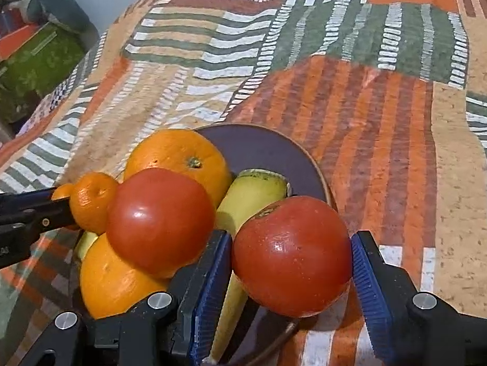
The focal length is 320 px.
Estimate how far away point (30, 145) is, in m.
0.335
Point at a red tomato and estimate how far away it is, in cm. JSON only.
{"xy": [290, 254], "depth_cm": 10.2}
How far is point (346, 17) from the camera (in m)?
0.318
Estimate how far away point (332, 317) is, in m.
0.141
